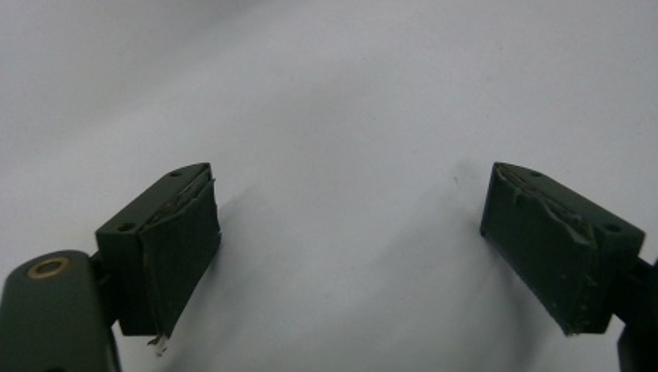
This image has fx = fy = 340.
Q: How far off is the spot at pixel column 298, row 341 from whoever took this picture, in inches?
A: 3.5 inches
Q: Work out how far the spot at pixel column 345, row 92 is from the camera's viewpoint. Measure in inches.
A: 5.0 inches
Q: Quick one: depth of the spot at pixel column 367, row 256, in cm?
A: 9.9 centimeters
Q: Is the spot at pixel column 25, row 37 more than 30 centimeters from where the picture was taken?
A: No
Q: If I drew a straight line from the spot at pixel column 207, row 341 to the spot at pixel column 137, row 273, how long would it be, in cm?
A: 3.8 centimeters
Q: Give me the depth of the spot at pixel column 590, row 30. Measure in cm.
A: 14.0 centimeters
